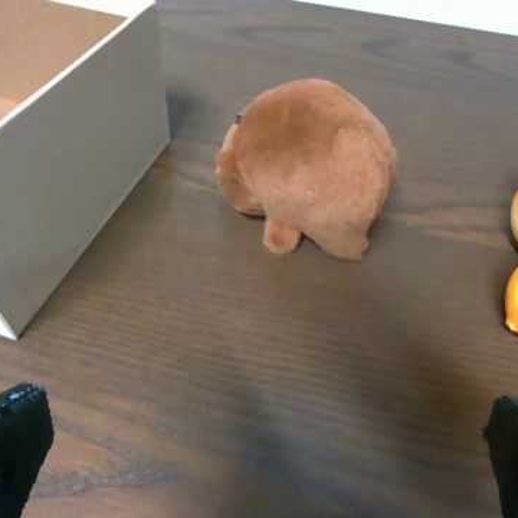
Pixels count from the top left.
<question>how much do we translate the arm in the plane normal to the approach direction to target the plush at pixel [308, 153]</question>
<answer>Translate 0.022 metres to the right and 0.019 metres up.</answer>
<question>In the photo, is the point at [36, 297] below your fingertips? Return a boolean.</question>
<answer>False.</answer>
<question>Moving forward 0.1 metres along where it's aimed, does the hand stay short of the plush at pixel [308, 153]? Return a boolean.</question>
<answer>True</answer>
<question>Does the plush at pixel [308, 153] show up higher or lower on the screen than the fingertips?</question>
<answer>The plush at pixel [308, 153] is higher in the 2D image.</answer>
